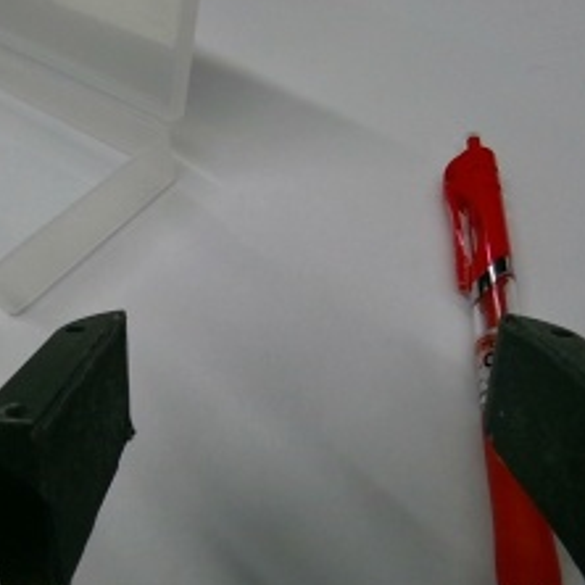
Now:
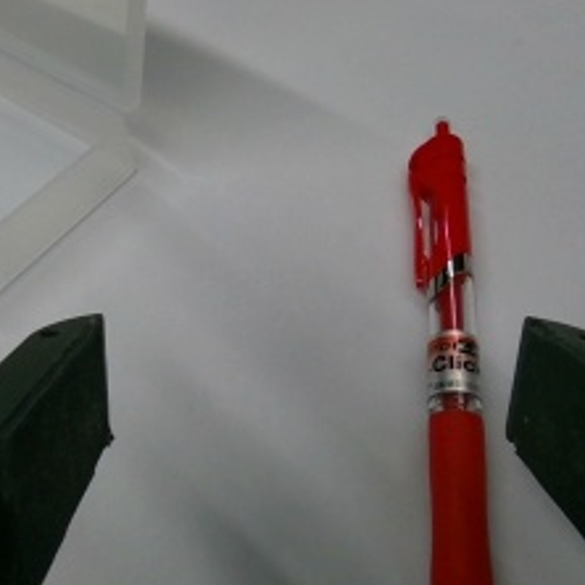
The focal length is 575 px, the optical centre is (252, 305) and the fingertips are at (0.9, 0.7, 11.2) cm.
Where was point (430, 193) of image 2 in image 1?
[467, 202]
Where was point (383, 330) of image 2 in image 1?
[426, 330]
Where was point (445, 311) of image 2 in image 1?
[489, 311]
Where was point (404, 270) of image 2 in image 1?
[445, 273]
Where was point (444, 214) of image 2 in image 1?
[481, 221]
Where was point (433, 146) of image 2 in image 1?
[466, 158]
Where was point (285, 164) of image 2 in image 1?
[323, 176]
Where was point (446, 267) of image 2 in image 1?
[487, 271]
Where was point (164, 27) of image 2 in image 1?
[201, 50]
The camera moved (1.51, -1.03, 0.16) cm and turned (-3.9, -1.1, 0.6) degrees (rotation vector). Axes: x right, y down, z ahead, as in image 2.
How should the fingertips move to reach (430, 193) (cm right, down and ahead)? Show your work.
Same point in image 1: (467, 202)
Lens distortion: small
Corrected for the turn = (467, 202) rotated by (3.9, 1.1, -0.6) degrees = (482, 158)
Parallax in x = 482 - 430 = 52 px
Pixels from centre = 482 - 252 = 230 px
Depth = (focal length * move right - pixels from centre * move ahead) / parallax = (575 * 1.51 - 230 * 0.16) / 52 = (868.25 - 36.8) / 52 = 831.45 / 52 = 16.0 cm
Right of the camera = (x - centre x) * depth / focal length = (430 - 252) * 16.0 / 575 = 5.0 cm
Down from the camera = (y - centre y) * depth / focal length = (193 - 305) * 16.0 / 575 = -3.1 cm
Offset = (right, down, depth) - fingertips = (5.0, -3.1, 16.0) - (0.9, 0.7, 11.2) = (4.1, -3.8, 4.8) cm
Between the fingers? no
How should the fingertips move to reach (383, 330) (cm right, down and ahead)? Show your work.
Same point in image 1: (426, 330)
Lens distortion: small
Corrected for the turn = (426, 330) rotated by (3.9, 1.1, -0.6) degrees = (438, 289)
Parallax in x = 438 - 383 = 55 px
Pixels from centre = 438 - 252 = 186 px
Depth = (focal length * move right - pixels from centre * move ahead) / parallax = (575 * 1.51 - 186 * 0.16) / 55 = (868.25 - 29.76) / 55 = 838.49 / 55 = 15.2 cm
Right of the camera = (x - centre x) * depth / focal length = (383 - 252) * 15.2 / 575 = 3.5 cm
Down from the camera = (y - centre y) * depth / focal length = (330 - 305) * 15.2 / 575 = 0.7 cm
Offset = (right, down, depth) - fingertips = (3.5, 0.7, 15.2) - (0.9, 0.7, 11.2) = (2.6, 0.0, 4.0) cm
Between the fingers? no
